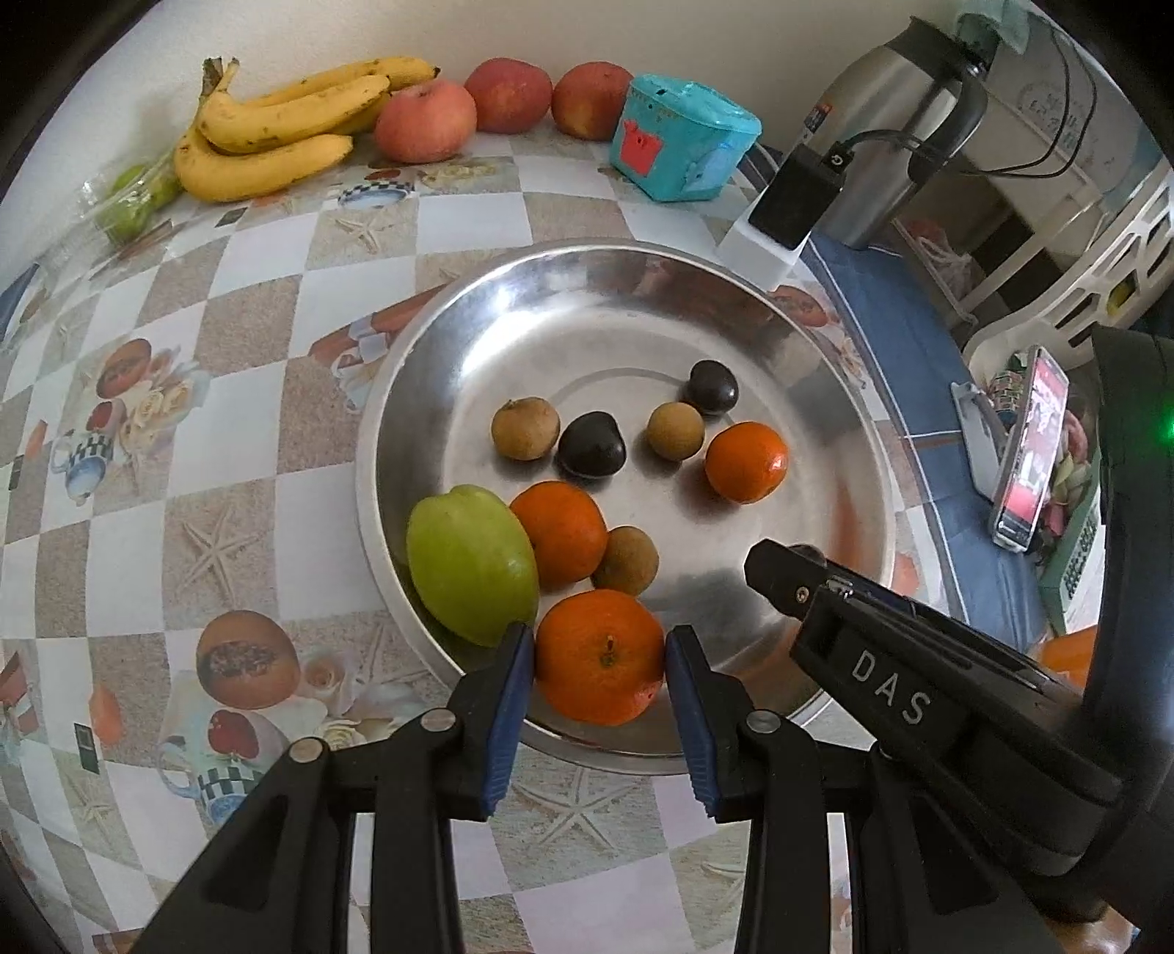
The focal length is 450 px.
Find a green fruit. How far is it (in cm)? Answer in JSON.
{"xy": [470, 562], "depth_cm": 12.1}
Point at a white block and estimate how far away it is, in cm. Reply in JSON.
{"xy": [757, 255], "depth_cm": 24.4}
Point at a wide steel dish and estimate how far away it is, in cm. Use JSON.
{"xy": [382, 412], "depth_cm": 14.3}
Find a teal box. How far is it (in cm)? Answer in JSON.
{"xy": [683, 140], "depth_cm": 21.2}
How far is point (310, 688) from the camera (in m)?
0.137
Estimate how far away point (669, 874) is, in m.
0.144
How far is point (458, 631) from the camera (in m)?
0.129
